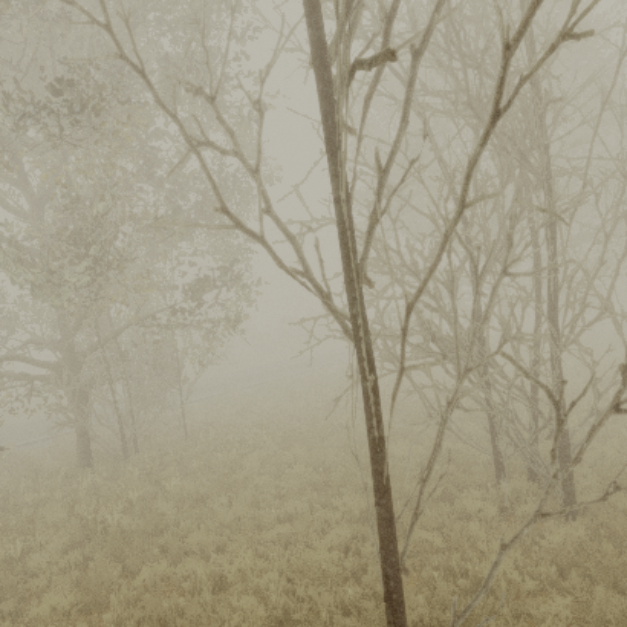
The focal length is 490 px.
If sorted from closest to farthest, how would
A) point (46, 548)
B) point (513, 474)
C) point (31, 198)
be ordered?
1. point (46, 548)
2. point (513, 474)
3. point (31, 198)

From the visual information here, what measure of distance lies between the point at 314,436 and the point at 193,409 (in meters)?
9.06

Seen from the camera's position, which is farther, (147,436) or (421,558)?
(147,436)

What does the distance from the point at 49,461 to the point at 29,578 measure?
812 centimetres

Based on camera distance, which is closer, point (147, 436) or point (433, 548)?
point (433, 548)

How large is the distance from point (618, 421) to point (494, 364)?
5024 millimetres

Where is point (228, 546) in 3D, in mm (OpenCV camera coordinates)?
(-1348, 3681, 7243)

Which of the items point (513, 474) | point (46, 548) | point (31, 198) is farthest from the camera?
point (31, 198)

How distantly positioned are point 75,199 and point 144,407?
6592 mm

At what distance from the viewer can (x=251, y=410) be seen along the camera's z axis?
1753 centimetres

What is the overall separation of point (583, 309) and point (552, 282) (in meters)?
1.48

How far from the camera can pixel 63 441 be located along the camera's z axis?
16457 mm

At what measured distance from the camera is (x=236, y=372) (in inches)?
1252

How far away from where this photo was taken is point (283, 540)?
7231 mm

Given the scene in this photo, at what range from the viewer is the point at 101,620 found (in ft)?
20.0

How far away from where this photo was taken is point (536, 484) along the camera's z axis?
808 centimetres

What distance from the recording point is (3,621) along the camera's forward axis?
243 inches

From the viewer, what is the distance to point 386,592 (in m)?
4.17

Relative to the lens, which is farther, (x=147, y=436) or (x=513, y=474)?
(x=147, y=436)

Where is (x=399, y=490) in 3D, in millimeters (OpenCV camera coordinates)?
(1570, 3346, 9140)

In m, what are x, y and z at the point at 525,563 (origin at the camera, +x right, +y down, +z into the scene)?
(2.56, 3.10, 6.09)

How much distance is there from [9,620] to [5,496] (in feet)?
16.4
